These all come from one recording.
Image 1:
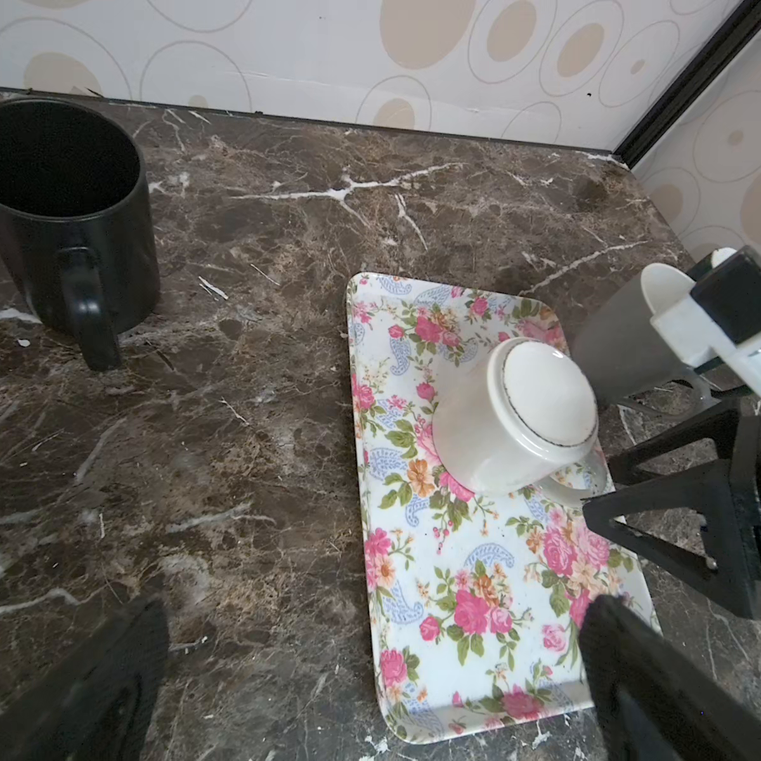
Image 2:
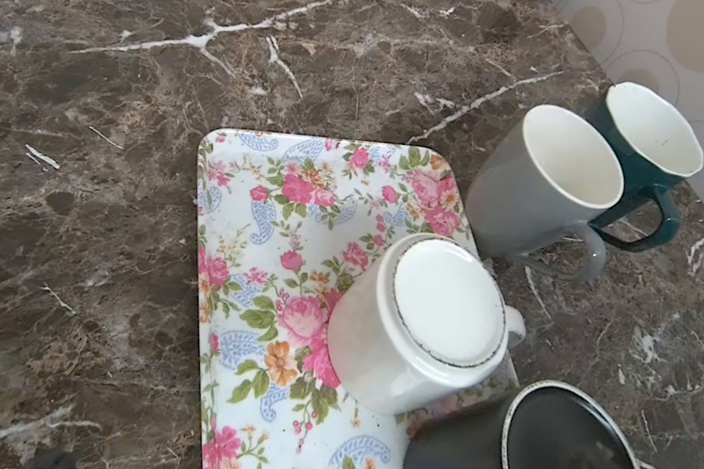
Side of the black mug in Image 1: left.
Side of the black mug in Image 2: right.
